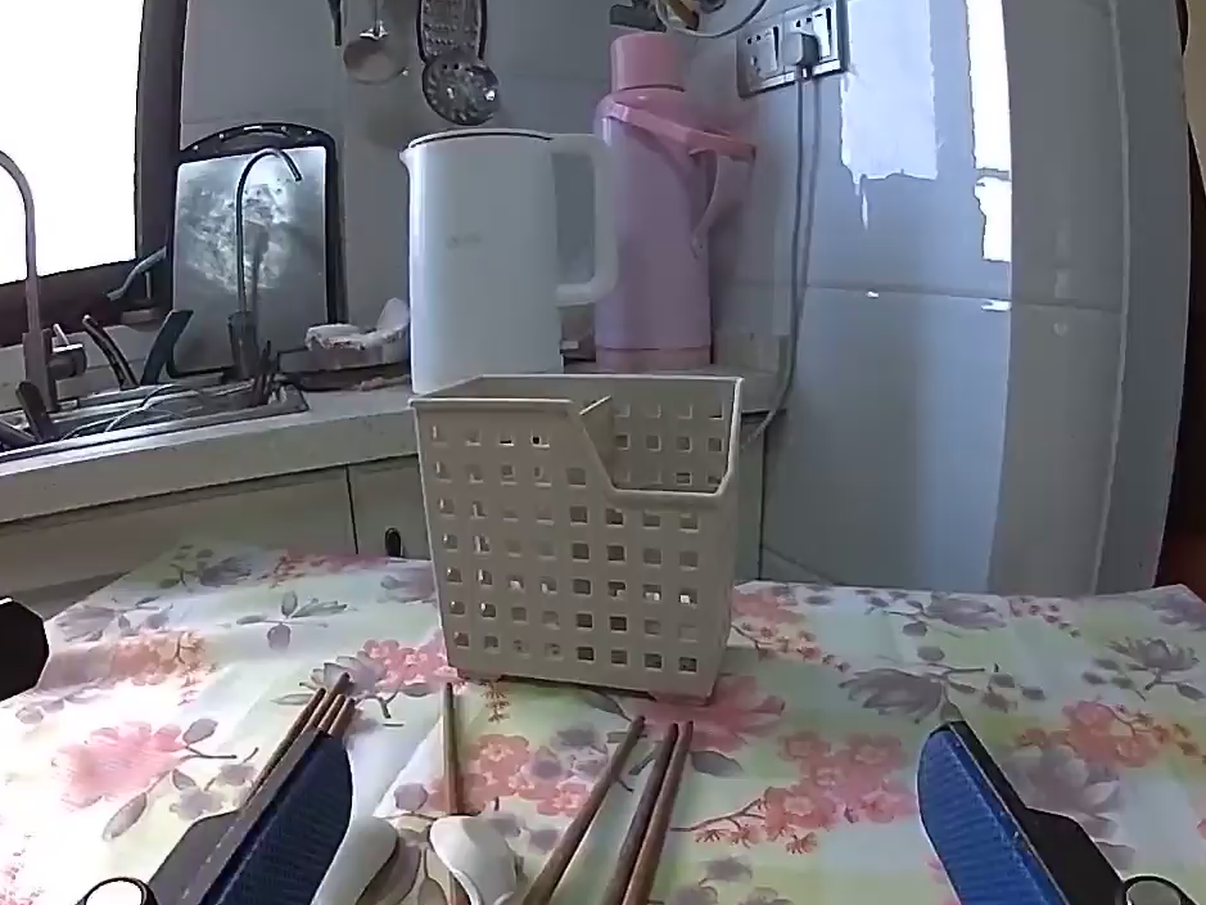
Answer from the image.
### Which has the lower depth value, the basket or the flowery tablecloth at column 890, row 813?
flowery tablecloth

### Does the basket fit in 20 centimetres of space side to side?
Yes.

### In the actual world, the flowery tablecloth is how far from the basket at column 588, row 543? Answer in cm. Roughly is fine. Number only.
18

